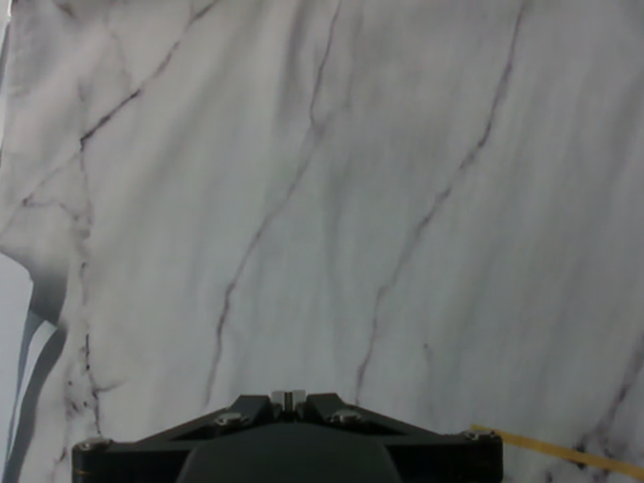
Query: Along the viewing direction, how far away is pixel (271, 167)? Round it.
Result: 34 cm
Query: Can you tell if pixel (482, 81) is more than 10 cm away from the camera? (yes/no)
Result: yes
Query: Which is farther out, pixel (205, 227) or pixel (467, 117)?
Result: pixel (205, 227)
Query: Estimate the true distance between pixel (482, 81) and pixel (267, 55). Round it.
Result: 12 cm
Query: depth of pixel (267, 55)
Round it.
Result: 34 cm
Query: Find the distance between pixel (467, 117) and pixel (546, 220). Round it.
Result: 6 cm
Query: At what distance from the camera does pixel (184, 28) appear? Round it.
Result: 35 cm
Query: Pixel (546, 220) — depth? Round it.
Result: 29 cm
